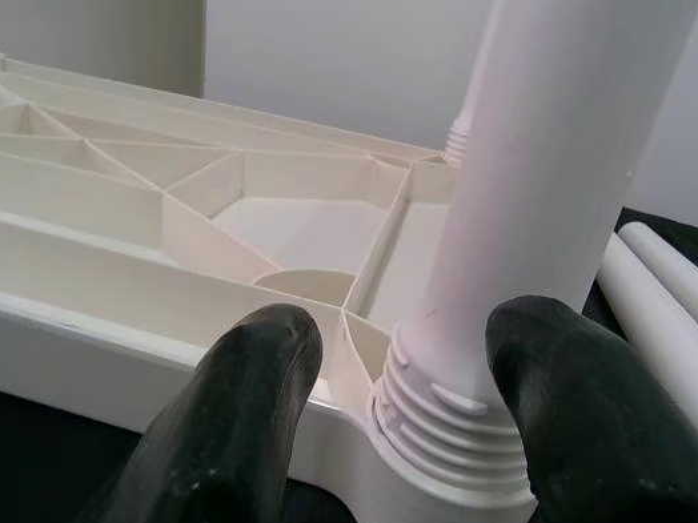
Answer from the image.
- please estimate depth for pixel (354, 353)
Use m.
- About 0.156 meters.
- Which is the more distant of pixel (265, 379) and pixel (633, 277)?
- That's pixel (633, 277).
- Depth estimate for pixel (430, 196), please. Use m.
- Around 0.375 meters.
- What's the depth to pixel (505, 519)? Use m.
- Maybe 0.118 meters.
